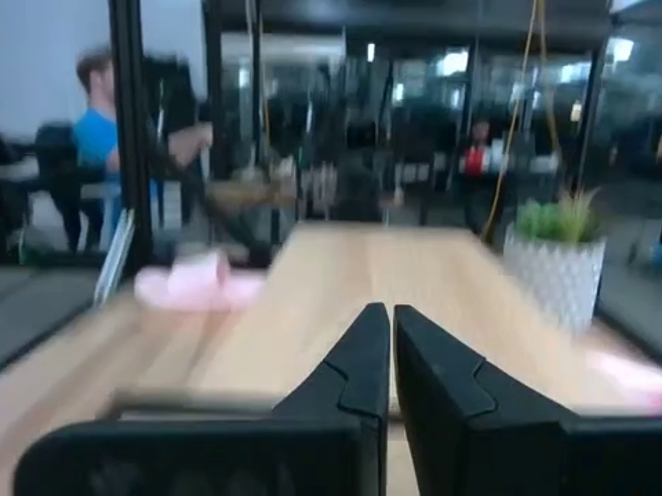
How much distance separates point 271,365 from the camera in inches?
8.25

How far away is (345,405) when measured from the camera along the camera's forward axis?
2.40 inches

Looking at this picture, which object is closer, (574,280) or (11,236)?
(574,280)

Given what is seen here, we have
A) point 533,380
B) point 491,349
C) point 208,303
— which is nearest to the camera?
point 533,380

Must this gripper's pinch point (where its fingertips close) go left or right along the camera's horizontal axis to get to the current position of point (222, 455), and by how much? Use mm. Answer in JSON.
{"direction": "left", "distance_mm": 26}

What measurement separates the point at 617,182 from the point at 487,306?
16.528ft

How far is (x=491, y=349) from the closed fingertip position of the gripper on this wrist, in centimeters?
15.1

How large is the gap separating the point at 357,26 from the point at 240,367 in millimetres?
4520

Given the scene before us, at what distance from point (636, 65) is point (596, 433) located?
5.315m

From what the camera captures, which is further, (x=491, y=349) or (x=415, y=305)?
(x=415, y=305)

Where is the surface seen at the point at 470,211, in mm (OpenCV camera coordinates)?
(1458, -381, 4595)

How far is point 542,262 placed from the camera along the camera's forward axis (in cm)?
56.9

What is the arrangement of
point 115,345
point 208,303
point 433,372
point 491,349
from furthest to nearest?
point 208,303 > point 115,345 > point 491,349 > point 433,372

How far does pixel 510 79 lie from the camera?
4309 millimetres

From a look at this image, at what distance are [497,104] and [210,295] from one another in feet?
14.446

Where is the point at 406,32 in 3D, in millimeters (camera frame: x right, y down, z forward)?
(717, -2050, 4200)

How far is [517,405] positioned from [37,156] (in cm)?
106.9

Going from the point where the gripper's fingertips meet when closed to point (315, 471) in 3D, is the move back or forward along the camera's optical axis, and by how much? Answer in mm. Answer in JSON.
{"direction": "back", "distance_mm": 72}

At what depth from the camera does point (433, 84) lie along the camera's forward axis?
4.302 meters

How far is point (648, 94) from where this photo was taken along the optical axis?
4147 mm

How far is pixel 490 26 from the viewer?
421.4 cm

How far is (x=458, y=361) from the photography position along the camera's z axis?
0.075 m

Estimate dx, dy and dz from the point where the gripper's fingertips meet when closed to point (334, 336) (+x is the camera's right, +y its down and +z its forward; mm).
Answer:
(-15, 30, 134)

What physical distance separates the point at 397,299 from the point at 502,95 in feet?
15.189

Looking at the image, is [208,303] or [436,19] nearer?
[208,303]

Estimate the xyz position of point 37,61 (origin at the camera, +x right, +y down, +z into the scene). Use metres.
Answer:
(-2.248, -1.438, 3.551)

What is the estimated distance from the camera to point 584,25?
13.745 ft
